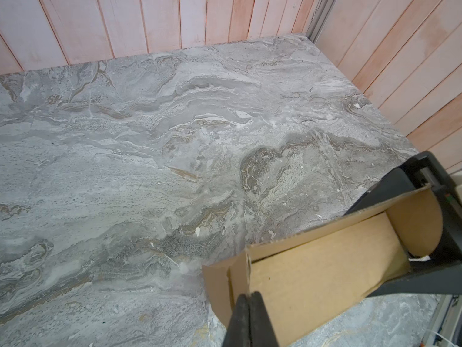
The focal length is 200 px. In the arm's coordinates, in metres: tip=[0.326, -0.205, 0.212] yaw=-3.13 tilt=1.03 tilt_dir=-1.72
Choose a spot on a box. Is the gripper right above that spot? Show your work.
Box: pixel (313, 272)
Where the gripper would land: (209, 311)
Error right in the image ≈ 0.049 m
Error up in the image ≈ 0.018 m
Image right, in the arm's axes = (cos(yaw), sin(yaw)) = (cos(-3.13), sin(-3.13)) = (-1.000, -0.012)
Image up, in the arm's axes = (-sin(yaw), cos(yaw)) = (0.012, -1.000)
Move = error right × image right + error up × image up = 0.049 × (-1.000, -0.012) + 0.018 × (0.012, -1.000) = (-0.049, -0.019) m
Target = tip + move = (0.326, -0.205) + (-0.049, -0.019) = (0.277, -0.224) m
Length of the move = √((-0.049)² + (-0.019)²) = 0.053 m
Lined up (within 0.02 m)? 0.053 ≥ 0.02, so no
